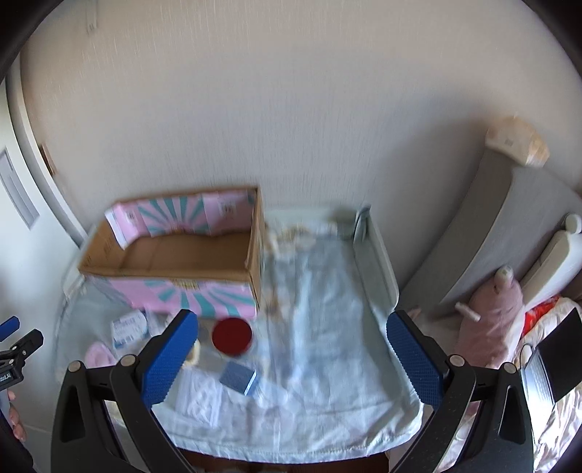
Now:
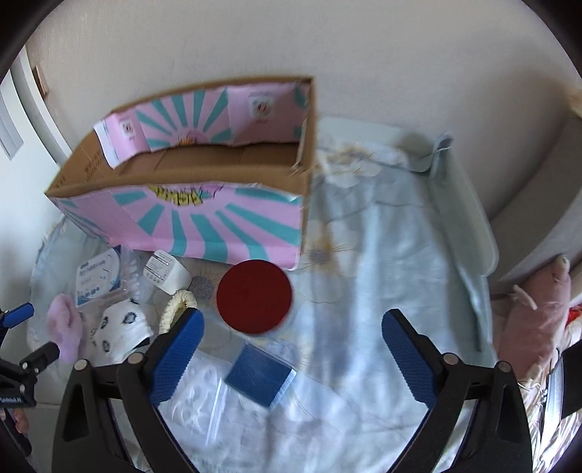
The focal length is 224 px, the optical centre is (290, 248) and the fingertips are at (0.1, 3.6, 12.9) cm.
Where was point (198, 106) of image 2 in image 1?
[183, 207]
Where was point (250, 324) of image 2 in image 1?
[230, 349]
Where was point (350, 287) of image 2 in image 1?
[290, 328]
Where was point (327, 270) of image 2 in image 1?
[275, 318]
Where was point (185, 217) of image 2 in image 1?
[189, 294]
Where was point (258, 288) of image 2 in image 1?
[233, 331]
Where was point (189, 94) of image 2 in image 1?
[176, 197]
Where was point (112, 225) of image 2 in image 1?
[137, 296]
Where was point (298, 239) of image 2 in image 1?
[255, 303]
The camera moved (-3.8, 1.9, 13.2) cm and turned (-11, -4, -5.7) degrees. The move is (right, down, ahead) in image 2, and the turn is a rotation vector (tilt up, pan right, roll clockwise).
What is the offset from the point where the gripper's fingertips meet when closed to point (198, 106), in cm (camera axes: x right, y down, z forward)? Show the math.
Same point in image 1: (183, 207)
Lens distortion: too large to triangulate
Estimated depth: about 22.3 cm
Right of the camera: about -11.6 cm
Down from the camera: about -17.7 cm
Offset = (right, down, depth) - fingertips = (-11.6, -17.7, 22.3) - (0.1, 3.6, 12.9) = (-11.7, -21.3, 9.4) cm
If I closed now, would that point be between the fingertips? no
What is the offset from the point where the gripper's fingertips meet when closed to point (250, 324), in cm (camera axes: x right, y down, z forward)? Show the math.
Same point in image 1: (230, 349)
Lens distortion: too large to triangulate
Estimated depth: about 13.4 cm
Right of the camera: about -2.5 cm
Down from the camera: about 4.8 cm
Offset = (right, down, depth) - fingertips = (-2.5, 4.8, 13.4) - (0.1, 3.6, 12.9) = (-2.6, 1.2, 0.5) cm
If I closed now, would that point be between the fingertips? maybe
